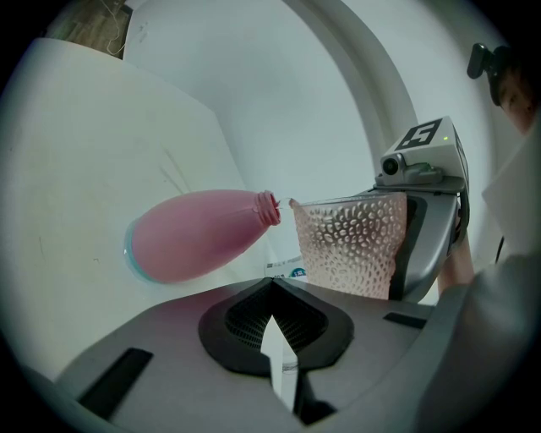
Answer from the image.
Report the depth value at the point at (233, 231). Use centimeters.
8.2 cm
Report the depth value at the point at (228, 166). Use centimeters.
39.3 cm
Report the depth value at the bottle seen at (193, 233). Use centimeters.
7.9 cm
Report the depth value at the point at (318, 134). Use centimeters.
43.8 cm
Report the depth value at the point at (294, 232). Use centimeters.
57.6 cm
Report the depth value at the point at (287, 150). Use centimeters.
46.7 cm
